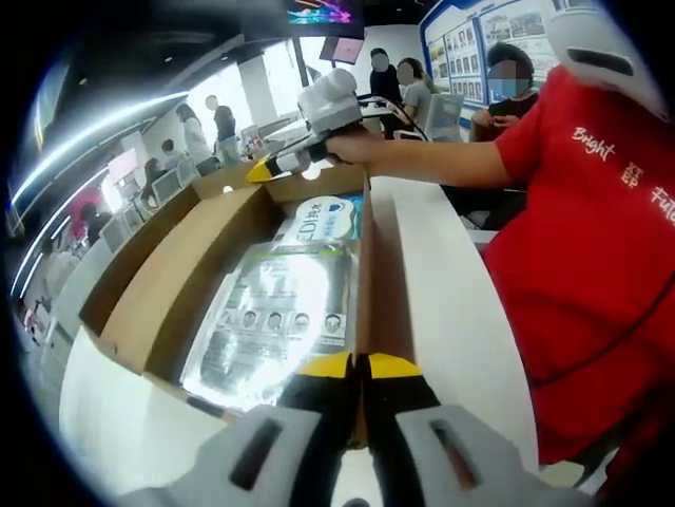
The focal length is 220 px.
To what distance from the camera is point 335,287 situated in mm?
155

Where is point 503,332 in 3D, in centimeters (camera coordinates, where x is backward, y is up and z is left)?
(-16.1, -6.9, -13.7)

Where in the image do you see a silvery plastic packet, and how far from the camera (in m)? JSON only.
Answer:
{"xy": [276, 317], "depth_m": 0.138}

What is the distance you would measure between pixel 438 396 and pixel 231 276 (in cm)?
20.1

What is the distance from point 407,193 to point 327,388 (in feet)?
1.173

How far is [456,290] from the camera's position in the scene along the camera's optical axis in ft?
0.684

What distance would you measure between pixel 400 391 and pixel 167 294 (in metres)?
0.194

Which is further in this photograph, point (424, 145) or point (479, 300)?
point (424, 145)

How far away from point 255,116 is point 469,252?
4.692 metres

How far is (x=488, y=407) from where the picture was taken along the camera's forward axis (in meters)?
0.117

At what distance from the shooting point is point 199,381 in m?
0.101

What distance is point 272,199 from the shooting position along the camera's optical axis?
0.319 metres

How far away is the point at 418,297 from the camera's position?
0.214 meters

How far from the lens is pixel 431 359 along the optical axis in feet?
0.534

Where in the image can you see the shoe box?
(367,275)

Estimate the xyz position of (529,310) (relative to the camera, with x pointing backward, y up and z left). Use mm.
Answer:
(-155, -49, -164)

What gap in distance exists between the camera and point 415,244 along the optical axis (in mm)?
274

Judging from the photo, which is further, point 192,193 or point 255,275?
point 192,193

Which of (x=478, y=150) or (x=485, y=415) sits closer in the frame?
(x=485, y=415)
